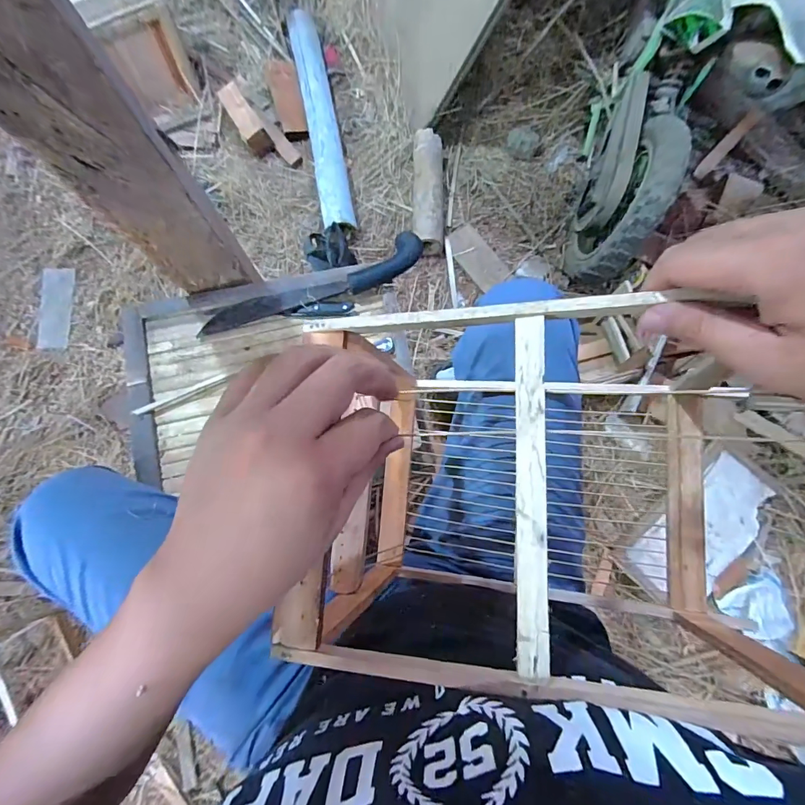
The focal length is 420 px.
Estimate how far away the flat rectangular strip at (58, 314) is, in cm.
101.5
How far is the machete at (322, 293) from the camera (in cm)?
64.4
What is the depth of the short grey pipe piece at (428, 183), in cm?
108.7
